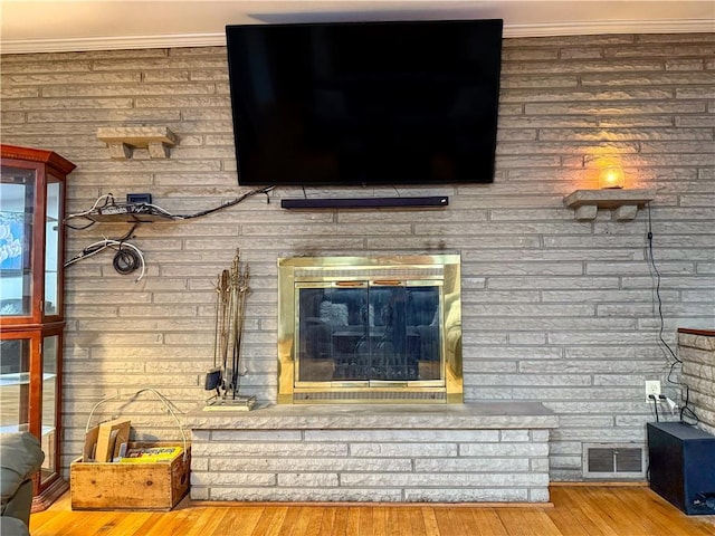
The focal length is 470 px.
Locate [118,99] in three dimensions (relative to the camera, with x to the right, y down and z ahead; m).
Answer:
(-1.40, -0.99, 2.74)

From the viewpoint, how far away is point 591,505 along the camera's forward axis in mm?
2295

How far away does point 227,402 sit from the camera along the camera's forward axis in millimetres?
2451

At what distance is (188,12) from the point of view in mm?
2467

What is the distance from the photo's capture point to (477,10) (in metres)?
2.45

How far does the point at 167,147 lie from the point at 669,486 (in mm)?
3205

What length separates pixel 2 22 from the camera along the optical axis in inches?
100

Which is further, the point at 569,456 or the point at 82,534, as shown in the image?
the point at 569,456

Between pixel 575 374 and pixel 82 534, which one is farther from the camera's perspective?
pixel 575 374

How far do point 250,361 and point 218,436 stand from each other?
0.44 meters

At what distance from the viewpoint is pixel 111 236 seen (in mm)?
2705

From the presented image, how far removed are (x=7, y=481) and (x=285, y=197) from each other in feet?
5.80

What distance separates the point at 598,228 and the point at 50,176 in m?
3.03

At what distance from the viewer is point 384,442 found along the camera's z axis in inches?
92.0

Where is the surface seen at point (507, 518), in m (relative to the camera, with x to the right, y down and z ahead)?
(0.69, 1.16, 2.16)

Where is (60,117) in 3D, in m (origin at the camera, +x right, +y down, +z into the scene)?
(-1.75, -0.89, 2.75)

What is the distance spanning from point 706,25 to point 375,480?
3031 mm

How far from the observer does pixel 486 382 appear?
259 cm

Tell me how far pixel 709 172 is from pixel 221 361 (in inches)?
115

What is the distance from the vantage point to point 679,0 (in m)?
2.38
